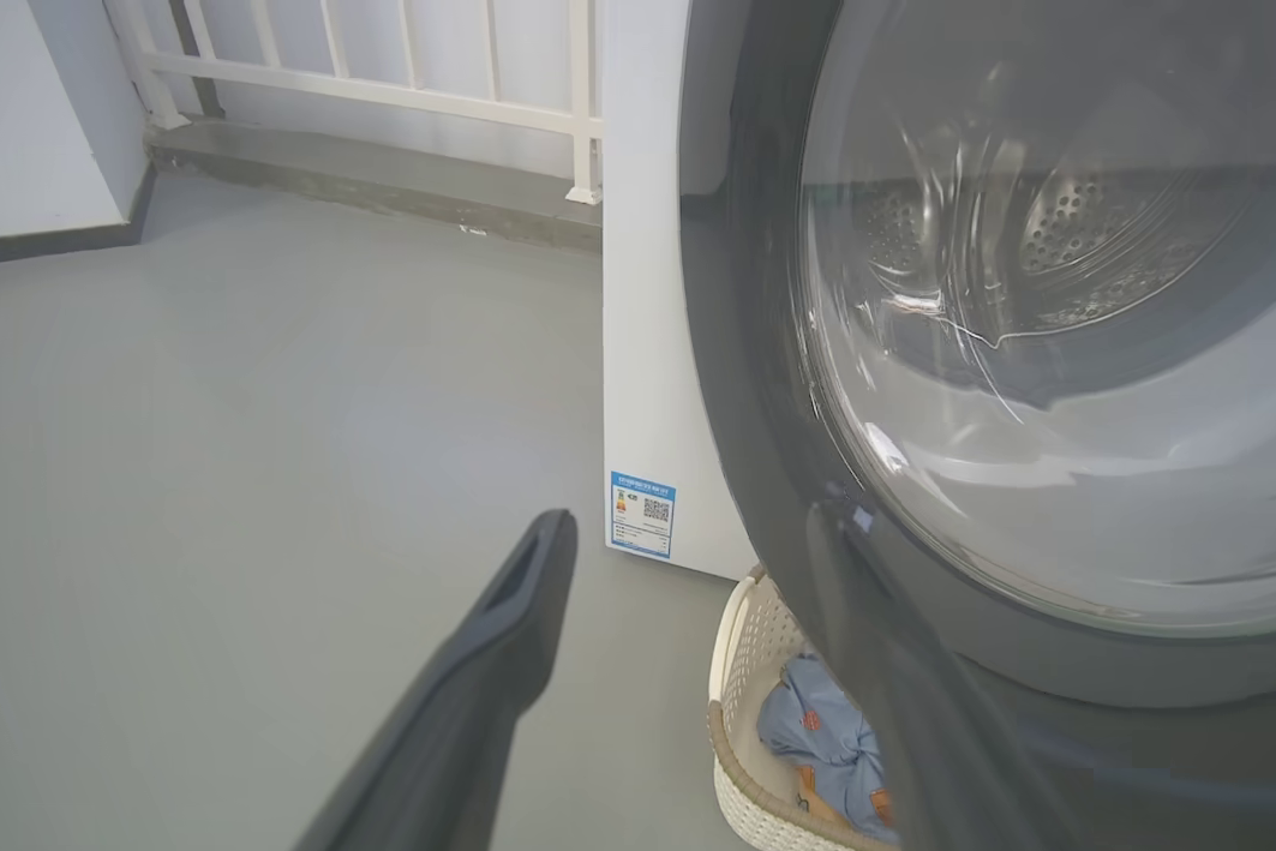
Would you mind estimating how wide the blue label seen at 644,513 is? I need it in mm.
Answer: Roughly 69 millimetres.
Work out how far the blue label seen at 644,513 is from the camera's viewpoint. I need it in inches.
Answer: Roughly 23.7 inches from the viewpoint.
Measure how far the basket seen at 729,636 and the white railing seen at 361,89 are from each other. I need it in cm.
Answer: Roughly 132.3 centimetres in a straight line.
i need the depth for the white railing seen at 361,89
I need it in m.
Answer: Approximately 1.184 metres.
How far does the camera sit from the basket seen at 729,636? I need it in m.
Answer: About 0.432 metres.
